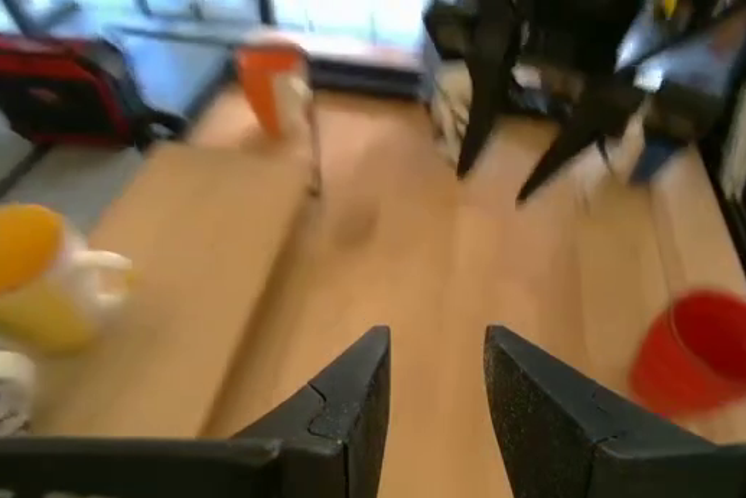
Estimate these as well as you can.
Query: I'm trying to aim at the red mug seen at column 713, row 352 — tell me the sideways and up/down shift. Give it in metres. Answer in JSON. Positive means right and up.
Result: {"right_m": 0.262, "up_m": -0.152}
Query: Where does the cream mug seen at column 15, row 266 sit laterally compared with the fingertips? Give it in metres. Answer in JSON. Positive means right.
Result: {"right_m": -0.299}
Query: Estimate how much forward motion is left before the fingertips come level with the red mug seen at column 713, row 352. Give it in metres. Answer in JSON.
Result: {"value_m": 0.249}
Query: how far is the white handle seen at column 91, row 259 in front of gripper along the direction its pointing
Give it in metres. Answer in JSON.
Result: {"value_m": 0.224}
Query: Is the white handle seen at column 91, row 259 rightward of where the gripper currently is? Answer in JSON.
Result: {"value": false}
Query: Teleop check — nudging the hand 0.1 metres forward, would it still be short of the cream mug seen at column 15, row 266? Answer in JSON.
Result: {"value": true}
